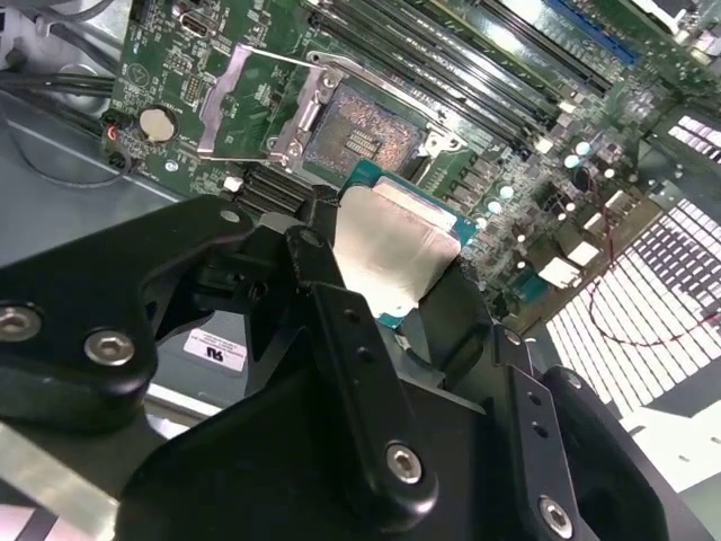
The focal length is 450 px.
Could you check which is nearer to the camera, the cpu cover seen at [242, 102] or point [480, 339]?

point [480, 339]

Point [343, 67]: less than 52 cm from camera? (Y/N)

Y

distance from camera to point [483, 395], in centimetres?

10.0 cm

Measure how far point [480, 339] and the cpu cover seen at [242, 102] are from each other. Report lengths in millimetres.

209 mm

